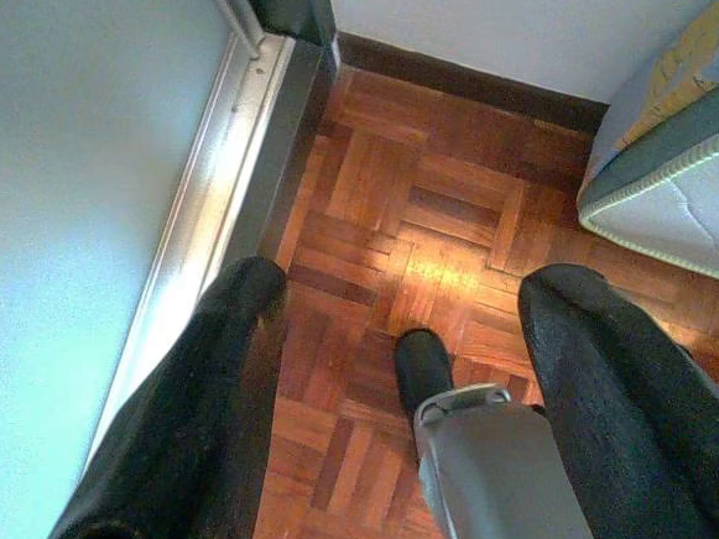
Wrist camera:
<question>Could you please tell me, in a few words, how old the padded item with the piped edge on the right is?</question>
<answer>Can't tell from the photo.</answer>
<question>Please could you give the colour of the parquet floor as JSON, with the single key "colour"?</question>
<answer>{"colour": "reddish brown"}</answer>
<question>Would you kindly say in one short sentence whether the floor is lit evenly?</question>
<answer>No, there is a bright patch near the middle and the floor around it is darker.</answer>
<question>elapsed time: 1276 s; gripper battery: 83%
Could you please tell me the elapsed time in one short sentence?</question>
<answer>The elapsed time is 1276 s.</answer>
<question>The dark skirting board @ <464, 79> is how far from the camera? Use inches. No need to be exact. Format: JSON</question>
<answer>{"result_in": 25}</answer>
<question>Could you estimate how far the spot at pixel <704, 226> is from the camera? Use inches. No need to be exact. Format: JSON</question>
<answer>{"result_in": 17}</answer>
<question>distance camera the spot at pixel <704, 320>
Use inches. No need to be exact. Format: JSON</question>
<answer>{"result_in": 25}</answer>
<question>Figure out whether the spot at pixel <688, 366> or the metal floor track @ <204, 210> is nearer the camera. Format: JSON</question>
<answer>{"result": "spot at pixel <688, 366>"}</answer>
